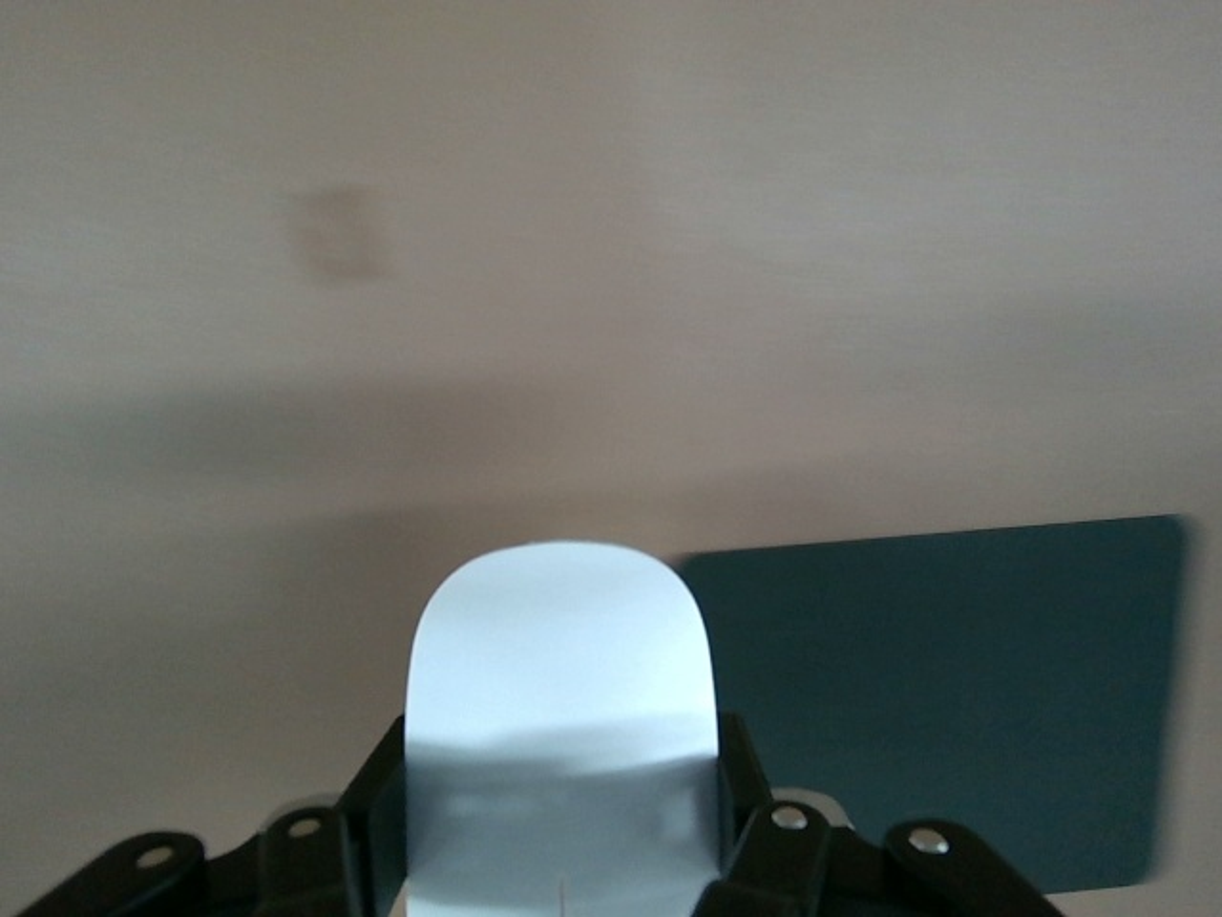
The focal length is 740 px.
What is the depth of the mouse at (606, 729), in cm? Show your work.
True size: about 5.7 cm
Endpoints: (405, 729), (716, 729)
Apparent size = 716 - 405 = 311 px
Distance = focal length * true size / apparent size = 740 * 5.7 / 311 = 13.6 cm
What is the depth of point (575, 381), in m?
0.253
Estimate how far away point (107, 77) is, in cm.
22.3
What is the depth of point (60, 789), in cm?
26.7
